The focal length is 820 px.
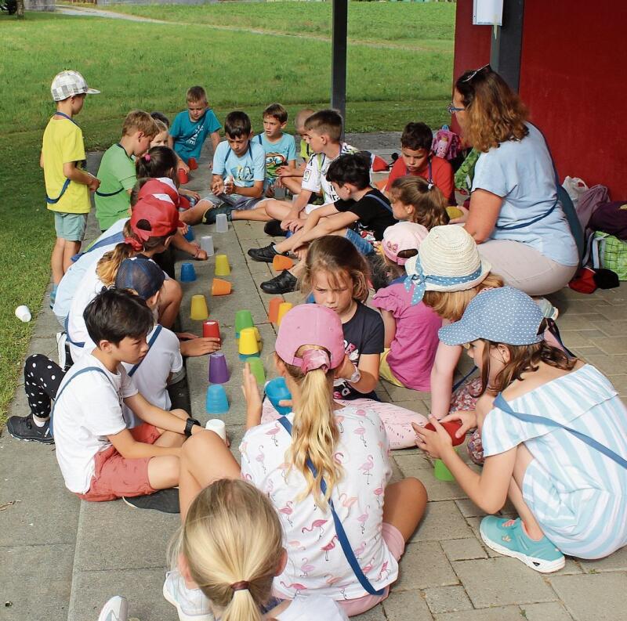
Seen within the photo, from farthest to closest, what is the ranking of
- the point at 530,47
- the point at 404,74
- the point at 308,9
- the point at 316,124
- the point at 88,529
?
the point at 308,9, the point at 404,74, the point at 530,47, the point at 316,124, the point at 88,529

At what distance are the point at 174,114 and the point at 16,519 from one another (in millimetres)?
15389

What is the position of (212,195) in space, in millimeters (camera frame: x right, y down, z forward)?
(-1064, -1208, 8586)

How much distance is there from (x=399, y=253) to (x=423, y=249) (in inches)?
26.9

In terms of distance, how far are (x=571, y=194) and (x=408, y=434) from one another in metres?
4.24

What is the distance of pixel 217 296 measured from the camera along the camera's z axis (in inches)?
249

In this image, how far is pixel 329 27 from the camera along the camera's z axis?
35.3m

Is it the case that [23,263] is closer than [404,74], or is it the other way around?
[23,263]

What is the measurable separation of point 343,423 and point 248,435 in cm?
33

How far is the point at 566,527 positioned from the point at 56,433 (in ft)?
7.20

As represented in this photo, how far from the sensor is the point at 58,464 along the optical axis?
14.0 feet

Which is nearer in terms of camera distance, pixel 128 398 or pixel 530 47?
pixel 128 398

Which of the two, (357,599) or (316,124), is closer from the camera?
(357,599)

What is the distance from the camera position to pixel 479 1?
5023 mm

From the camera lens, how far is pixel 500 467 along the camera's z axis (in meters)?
3.00

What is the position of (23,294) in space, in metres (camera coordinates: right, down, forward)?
(-2.34, -0.13, 6.62)

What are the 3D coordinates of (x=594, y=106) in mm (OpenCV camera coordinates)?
(2644, -1917, 7707)

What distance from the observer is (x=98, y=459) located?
3.69 metres

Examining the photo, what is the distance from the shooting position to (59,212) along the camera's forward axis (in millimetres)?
6477

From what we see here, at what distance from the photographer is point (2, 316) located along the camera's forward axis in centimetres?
616

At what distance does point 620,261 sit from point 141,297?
3.94 m

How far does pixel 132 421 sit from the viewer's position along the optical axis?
13.3 ft

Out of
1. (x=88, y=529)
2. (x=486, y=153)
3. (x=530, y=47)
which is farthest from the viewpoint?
(x=530, y=47)
